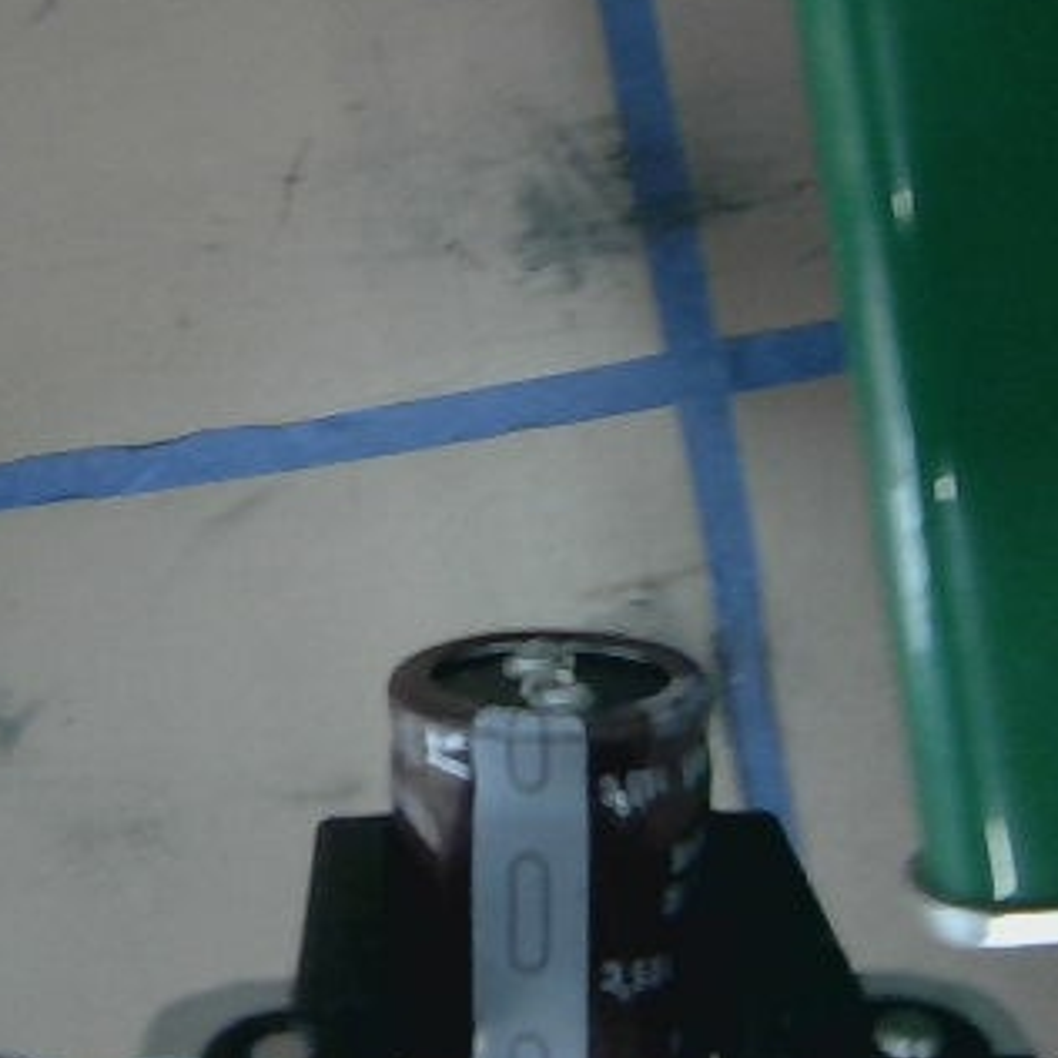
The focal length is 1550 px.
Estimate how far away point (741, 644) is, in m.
0.299
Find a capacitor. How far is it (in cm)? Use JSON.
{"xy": [554, 771], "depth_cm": 13.1}
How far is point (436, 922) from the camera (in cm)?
13.6
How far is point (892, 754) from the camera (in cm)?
29.6
